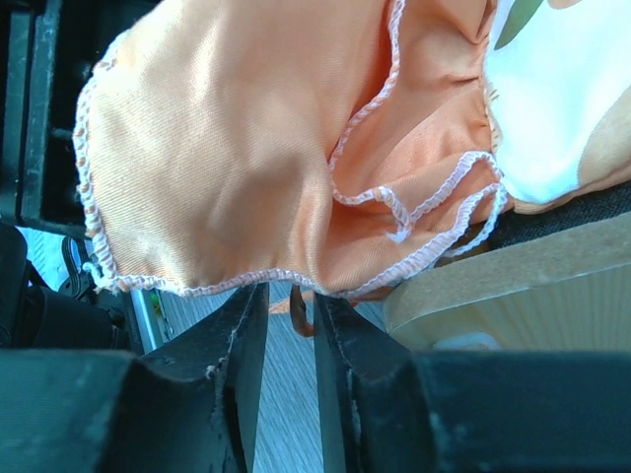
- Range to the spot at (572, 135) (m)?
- 0.084 m or so.
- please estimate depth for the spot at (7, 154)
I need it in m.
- The depth is 0.093 m.
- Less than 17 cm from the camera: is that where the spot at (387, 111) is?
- yes
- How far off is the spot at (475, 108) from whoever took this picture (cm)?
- The depth is 11.0 cm.
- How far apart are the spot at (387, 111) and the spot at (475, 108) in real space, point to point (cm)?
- ~2.4 cm
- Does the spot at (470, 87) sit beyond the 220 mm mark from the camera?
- no
